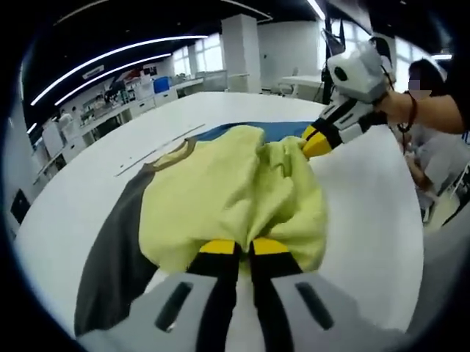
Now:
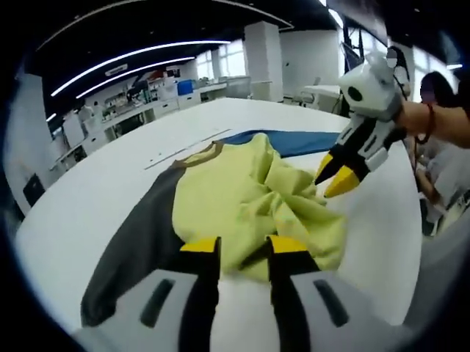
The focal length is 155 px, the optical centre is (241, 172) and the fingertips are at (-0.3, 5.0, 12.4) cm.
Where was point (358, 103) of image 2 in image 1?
[343, 83]
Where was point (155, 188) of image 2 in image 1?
[123, 198]
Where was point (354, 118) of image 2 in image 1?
[337, 98]
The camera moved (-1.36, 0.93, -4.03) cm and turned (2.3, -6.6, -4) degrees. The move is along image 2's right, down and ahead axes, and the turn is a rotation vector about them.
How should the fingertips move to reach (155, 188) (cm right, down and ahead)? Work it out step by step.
Match in image 1: (123, 198)
Lens distortion: too large to triangulate
Depth ≈ 27.7 cm
Right of the camera ≈ -17.4 cm
Down from the camera ≈ 3.2 cm
From the fingertips = (right, down, depth) - fingertips = (-17.4, 3.2, 27.7) - (-0.3, 5.0, 12.4) = (-17.1, -1.8, 15.3) cm
Between the fingers? no
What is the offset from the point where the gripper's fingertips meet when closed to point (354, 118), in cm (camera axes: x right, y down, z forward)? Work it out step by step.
Match in image 1: (337, 98)
Lens distortion: too large to triangulate
Depth ≈ 18.3 cm
Right of the camera ≈ 17.5 cm
Down from the camera ≈ -8.4 cm
From the fingertips = (right, down, depth) - fingertips = (17.5, -8.4, 18.3) - (-0.3, 5.0, 12.4) = (17.8, -13.4, 5.9) cm
Between the fingers? no
